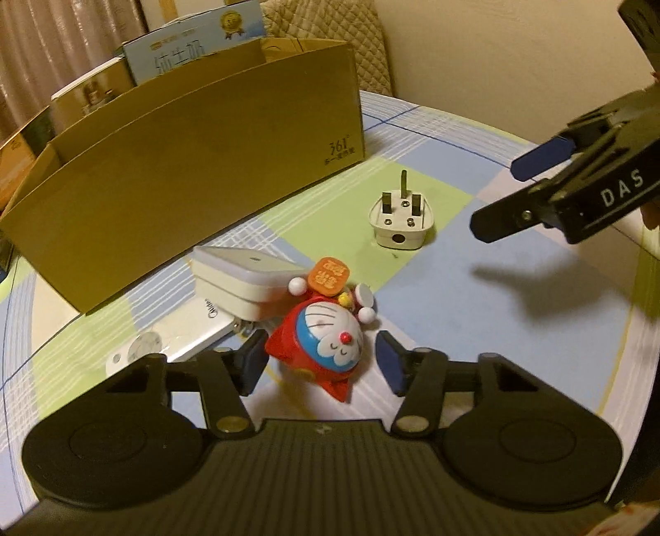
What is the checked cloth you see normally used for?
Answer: It is normally used to cover and protect a table.
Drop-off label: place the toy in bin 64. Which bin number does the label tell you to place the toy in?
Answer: Bin 64.
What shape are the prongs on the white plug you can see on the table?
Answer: The prongs are rectangular, like flat-sided bars.
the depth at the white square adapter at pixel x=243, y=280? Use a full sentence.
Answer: Seen from the camera, the white square adapter at pixel x=243, y=280 lies at a depth of 6.0 in.
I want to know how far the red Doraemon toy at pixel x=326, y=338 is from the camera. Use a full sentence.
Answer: The z-distance from the camera to the red Doraemon toy at pixel x=326, y=338 is 5.4 in.
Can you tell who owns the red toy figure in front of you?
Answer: No, the photo can't show that.
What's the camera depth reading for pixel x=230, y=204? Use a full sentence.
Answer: The camera sees pixel x=230, y=204 at a depth of 10.1 in.
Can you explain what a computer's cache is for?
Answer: A cache keeps frequently used data close at hand so it can be reached faster.
